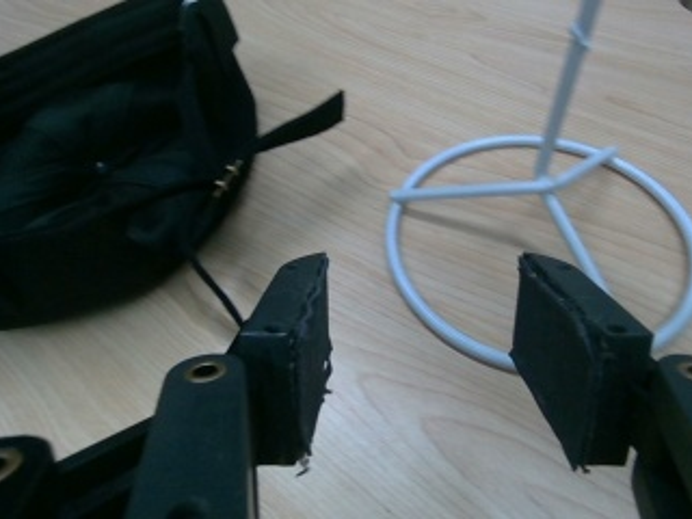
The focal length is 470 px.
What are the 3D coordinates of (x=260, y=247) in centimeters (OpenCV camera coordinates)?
(-3.9, -0.6, 22.2)

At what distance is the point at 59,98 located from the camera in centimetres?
26.7

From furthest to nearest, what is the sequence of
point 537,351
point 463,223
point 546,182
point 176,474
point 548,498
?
point 463,223, point 546,182, point 548,498, point 537,351, point 176,474

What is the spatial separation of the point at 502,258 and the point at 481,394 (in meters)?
0.064

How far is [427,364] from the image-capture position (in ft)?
0.576

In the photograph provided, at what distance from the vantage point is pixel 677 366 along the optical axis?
0.207 ft

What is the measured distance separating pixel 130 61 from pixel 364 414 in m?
0.234

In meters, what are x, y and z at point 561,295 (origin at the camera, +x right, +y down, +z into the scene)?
(0.038, 0.006, 0.080)

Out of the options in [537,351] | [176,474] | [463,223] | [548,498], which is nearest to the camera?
[176,474]

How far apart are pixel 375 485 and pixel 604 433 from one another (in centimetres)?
9.9

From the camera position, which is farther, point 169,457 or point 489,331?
point 489,331

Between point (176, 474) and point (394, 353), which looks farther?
point (394, 353)

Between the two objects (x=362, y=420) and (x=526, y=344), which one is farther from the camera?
(x=362, y=420)

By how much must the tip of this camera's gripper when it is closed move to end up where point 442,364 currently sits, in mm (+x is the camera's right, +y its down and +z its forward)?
(18, 33, 64)

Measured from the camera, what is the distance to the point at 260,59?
330 millimetres

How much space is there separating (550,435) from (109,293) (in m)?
0.182

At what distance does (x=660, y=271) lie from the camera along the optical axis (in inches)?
7.38

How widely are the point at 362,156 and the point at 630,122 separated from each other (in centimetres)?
15.1

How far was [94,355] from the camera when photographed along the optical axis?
19.7 cm

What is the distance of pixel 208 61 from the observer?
22.0 centimetres

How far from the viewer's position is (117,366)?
193 mm

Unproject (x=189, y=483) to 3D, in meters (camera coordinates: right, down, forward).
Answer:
(-0.016, 0.023, 0.050)

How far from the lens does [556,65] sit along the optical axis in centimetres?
28.9

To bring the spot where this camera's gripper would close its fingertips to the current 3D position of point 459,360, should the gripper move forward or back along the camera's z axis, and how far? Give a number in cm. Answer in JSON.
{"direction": "forward", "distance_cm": 6.4}

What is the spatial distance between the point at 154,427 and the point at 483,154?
0.730ft

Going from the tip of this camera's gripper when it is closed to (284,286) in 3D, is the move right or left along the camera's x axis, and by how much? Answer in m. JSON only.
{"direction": "left", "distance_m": 0.029}

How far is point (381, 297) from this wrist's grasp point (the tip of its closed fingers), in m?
0.086
